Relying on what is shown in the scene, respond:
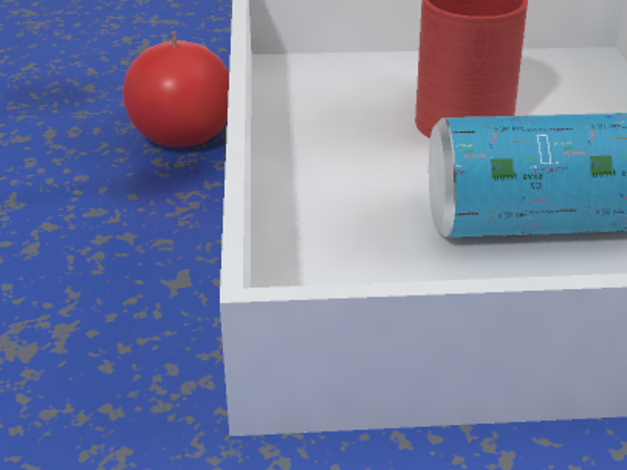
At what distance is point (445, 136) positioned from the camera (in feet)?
1.771

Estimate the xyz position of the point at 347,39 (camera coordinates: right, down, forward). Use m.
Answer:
(0.026, -0.148, 0.770)

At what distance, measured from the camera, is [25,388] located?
481mm

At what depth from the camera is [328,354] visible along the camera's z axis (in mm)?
430

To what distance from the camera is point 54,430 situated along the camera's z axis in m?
0.459

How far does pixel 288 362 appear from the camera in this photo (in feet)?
1.415

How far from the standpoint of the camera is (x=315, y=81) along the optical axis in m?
0.736

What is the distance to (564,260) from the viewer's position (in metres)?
0.554

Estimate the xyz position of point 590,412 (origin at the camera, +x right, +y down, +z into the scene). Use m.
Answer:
(0.125, 0.080, 0.458)

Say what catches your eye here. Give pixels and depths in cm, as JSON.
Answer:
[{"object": "mug", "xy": [469, 50], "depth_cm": 61.8}]

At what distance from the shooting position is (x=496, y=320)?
42.4 centimetres
